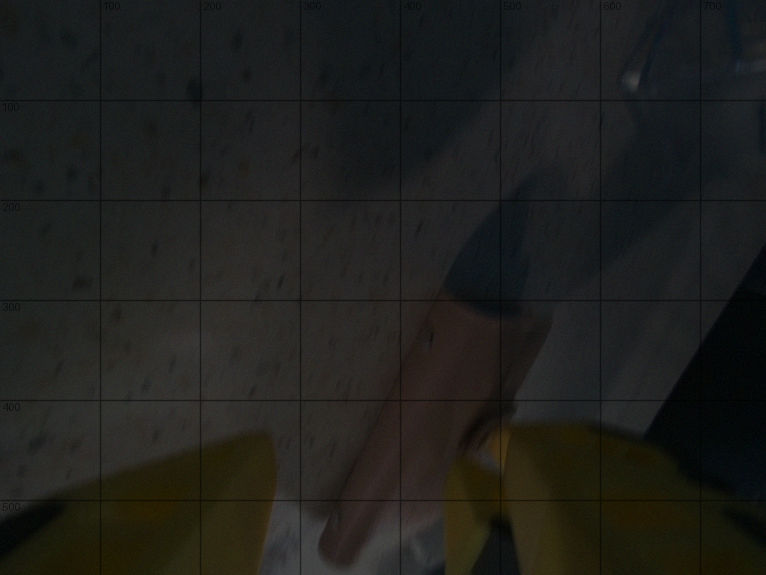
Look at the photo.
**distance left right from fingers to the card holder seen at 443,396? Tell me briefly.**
18 mm to the right or so.

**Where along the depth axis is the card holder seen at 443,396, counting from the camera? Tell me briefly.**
About 153 mm from the camera.

